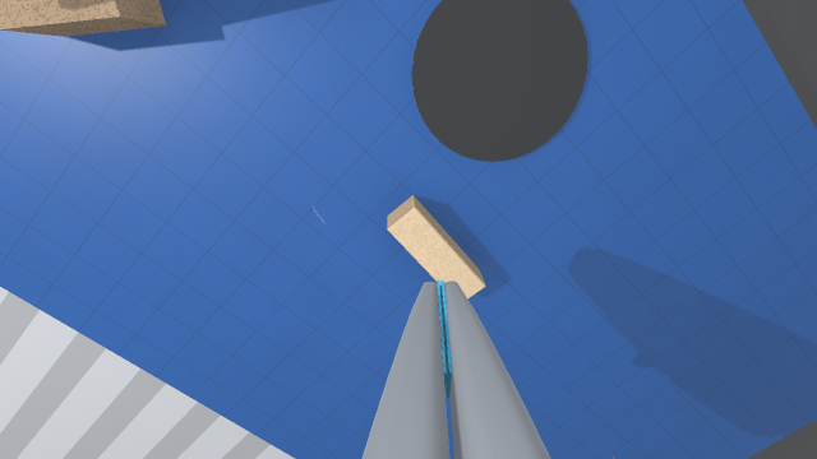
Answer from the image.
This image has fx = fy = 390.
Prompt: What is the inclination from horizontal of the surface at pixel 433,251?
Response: 0°

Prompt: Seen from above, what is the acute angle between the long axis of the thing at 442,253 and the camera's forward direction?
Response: 35°

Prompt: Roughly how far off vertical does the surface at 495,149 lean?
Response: 90°

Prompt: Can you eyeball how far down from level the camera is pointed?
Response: 68°

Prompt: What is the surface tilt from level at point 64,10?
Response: 0°

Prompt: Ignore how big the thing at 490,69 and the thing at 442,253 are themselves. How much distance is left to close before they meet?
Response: 3.6 centimeters

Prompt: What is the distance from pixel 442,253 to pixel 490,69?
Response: 10.6 centimeters

